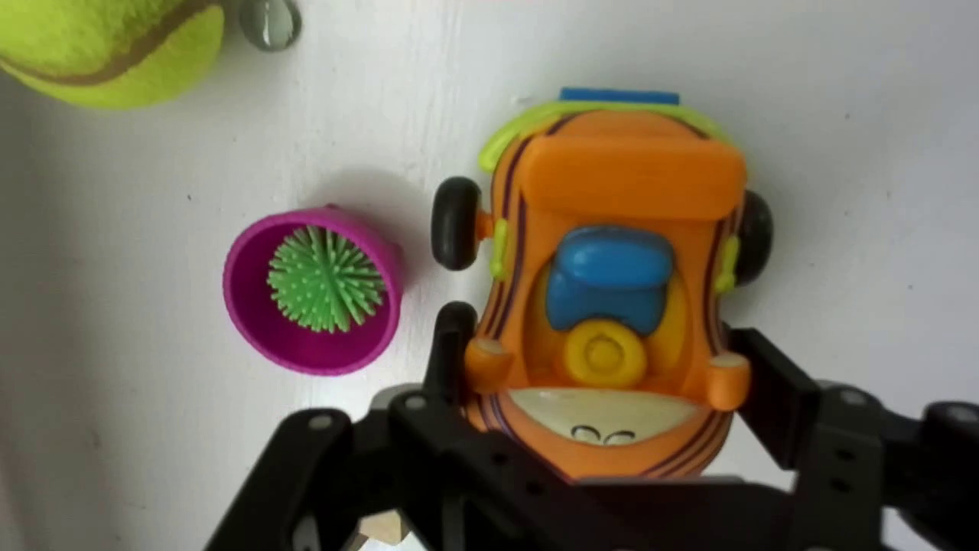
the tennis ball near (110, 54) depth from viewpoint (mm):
140
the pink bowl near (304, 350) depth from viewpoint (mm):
197
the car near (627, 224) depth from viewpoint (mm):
129
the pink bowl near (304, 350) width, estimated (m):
0.057
